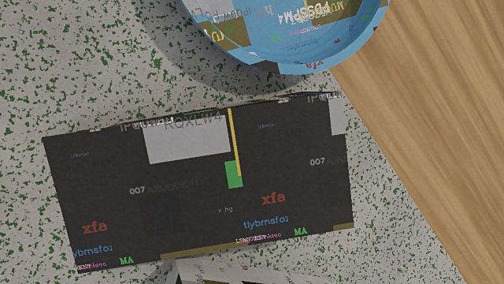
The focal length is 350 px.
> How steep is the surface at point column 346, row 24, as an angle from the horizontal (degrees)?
roughly 46 deg
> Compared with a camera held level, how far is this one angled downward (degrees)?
roughly 69 deg
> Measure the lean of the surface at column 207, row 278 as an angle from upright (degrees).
roughly 0 deg
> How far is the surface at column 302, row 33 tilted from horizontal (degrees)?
roughly 0 deg
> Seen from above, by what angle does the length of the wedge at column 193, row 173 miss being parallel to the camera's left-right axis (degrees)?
roughly 9 deg
